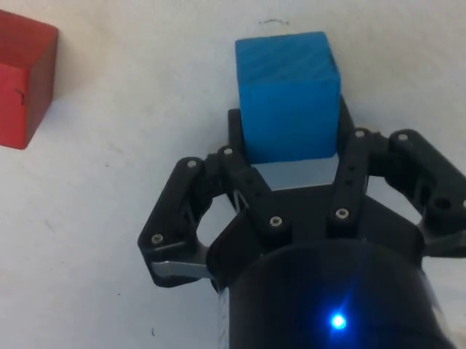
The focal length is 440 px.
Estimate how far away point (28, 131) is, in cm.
22.7
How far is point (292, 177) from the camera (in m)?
0.314
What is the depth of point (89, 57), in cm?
25.0
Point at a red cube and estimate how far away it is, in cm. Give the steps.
Position in the image: (28, 40)
Opposite edges: (29, 19), (29, 142)
Size in the image = 142 − 19 = 123 px
Actual size ≈ 6.4 cm
Distance from the camera = focal length × actual size ÷ size in the image = 440 × 6.4 ÷ 123 = 22.9 cm
